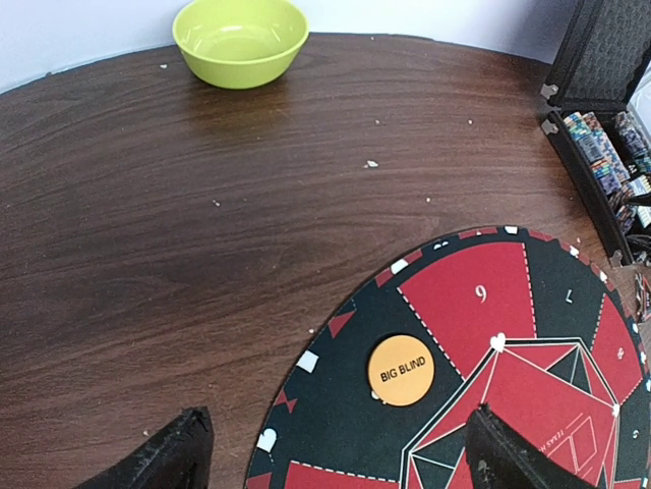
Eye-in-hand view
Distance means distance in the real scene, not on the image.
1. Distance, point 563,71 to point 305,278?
About 0.372 metres.
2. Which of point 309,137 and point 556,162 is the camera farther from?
Point 556,162.
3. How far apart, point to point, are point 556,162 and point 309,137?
About 0.301 metres.
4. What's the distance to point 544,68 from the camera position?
About 0.427 metres.
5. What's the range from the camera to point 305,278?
About 0.231 metres.
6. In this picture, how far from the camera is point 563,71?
About 0.301 metres.
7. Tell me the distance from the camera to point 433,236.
About 0.266 metres.
